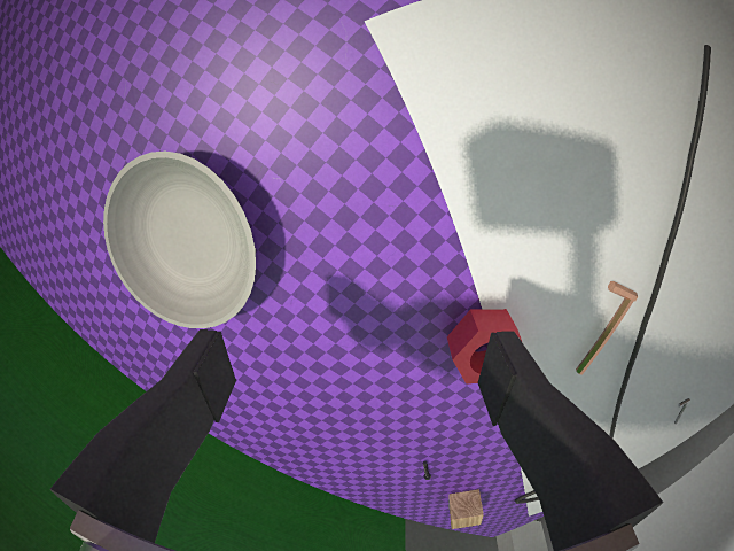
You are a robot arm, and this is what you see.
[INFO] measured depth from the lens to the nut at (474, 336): 0.158m
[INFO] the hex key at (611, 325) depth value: 0.172m
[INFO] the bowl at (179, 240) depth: 0.159m
